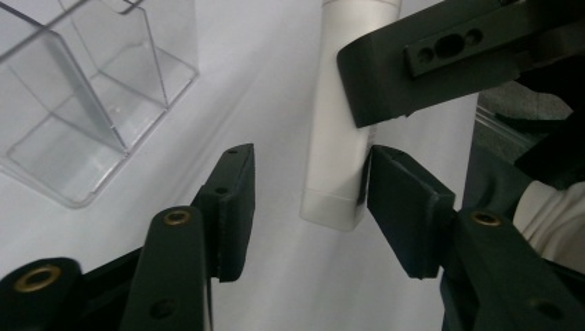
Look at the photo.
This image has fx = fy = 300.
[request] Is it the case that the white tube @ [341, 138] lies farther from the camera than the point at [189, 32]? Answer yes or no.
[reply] No
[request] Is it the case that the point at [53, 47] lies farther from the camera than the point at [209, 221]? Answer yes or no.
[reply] Yes
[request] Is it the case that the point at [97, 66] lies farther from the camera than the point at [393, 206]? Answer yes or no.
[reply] Yes
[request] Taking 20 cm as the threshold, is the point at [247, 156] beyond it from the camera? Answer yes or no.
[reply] No
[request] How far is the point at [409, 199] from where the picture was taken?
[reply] 7.8 cm
